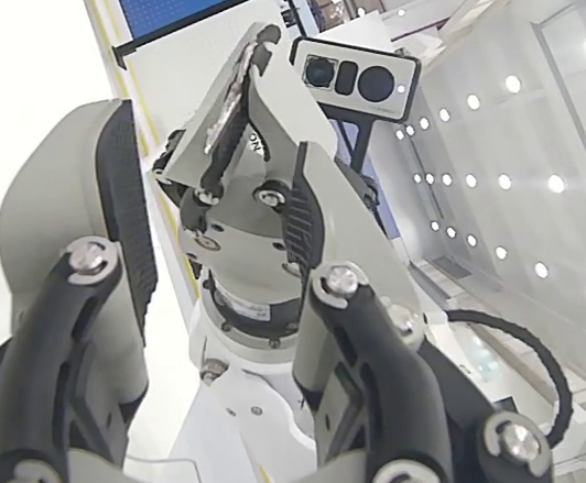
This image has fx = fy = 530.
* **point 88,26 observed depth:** 64.9 cm
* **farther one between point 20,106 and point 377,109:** point 20,106
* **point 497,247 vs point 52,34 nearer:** point 52,34
